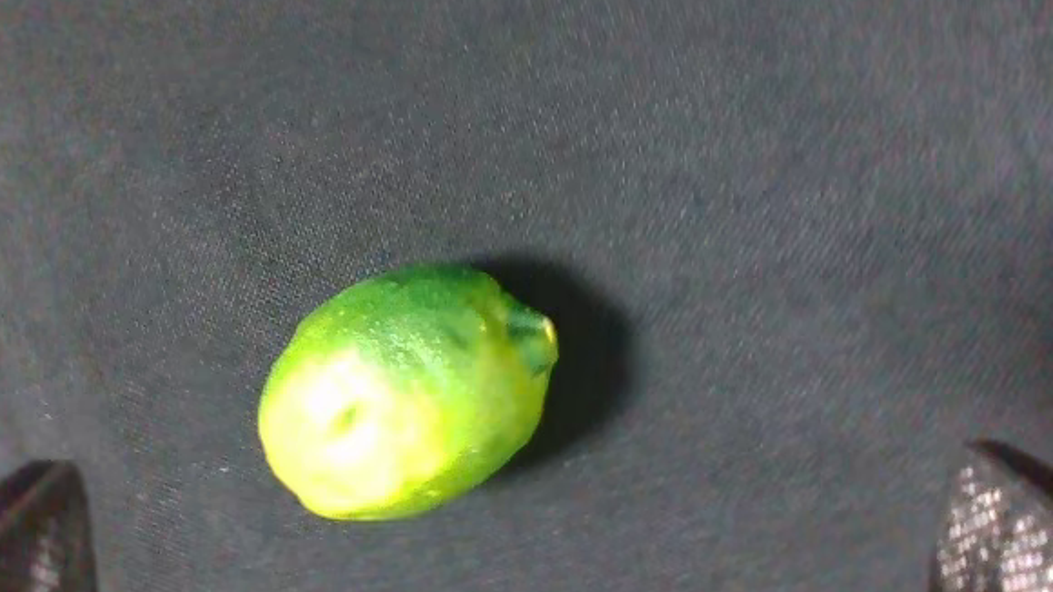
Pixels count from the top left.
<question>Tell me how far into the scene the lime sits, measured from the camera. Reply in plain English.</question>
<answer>The camera depth at the lime is 271 millimeters.</answer>
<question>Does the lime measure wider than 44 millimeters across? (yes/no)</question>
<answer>yes</answer>
